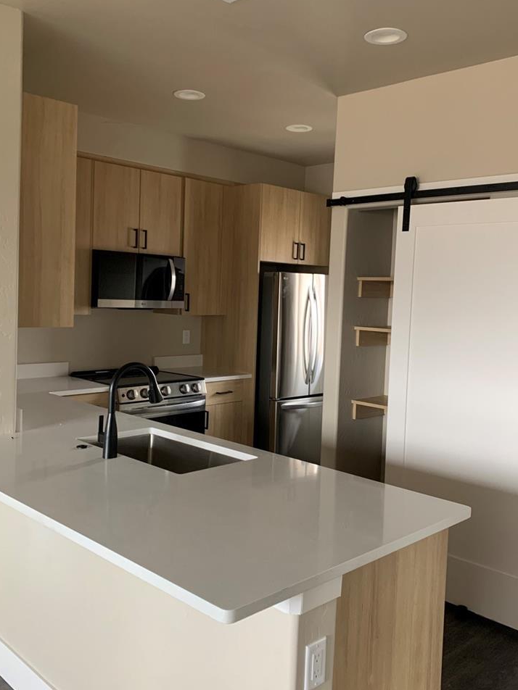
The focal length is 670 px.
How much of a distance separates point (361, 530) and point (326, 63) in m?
2.32

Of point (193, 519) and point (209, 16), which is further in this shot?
point (209, 16)

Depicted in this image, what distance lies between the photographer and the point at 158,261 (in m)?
4.64

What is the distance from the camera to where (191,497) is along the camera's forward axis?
2041mm

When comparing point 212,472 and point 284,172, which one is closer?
point 212,472

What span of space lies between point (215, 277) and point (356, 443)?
184 centimetres

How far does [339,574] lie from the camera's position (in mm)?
1564

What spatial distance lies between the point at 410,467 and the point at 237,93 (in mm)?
2272

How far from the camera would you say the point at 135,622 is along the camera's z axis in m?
2.03

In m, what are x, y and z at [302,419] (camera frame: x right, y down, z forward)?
(0.34, 0.57, 5.09)

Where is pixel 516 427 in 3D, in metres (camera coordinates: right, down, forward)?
(1.17, 0.37, 3.03)

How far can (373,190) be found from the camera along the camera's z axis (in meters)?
3.58

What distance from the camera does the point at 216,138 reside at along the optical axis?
4989 millimetres

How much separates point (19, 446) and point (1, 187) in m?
1.05

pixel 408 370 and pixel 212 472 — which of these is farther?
pixel 408 370

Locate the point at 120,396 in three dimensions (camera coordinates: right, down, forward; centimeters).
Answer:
(-86, 32, 415)

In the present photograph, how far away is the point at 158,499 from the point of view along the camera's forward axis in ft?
6.58

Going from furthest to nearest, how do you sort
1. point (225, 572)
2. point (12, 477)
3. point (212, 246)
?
point (212, 246), point (12, 477), point (225, 572)

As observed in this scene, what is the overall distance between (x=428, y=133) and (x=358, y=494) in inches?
80.6

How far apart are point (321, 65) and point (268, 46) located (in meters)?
0.36

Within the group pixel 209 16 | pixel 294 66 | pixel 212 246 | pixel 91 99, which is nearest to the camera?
pixel 209 16

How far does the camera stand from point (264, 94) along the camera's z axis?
3739mm

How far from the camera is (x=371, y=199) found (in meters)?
3.58
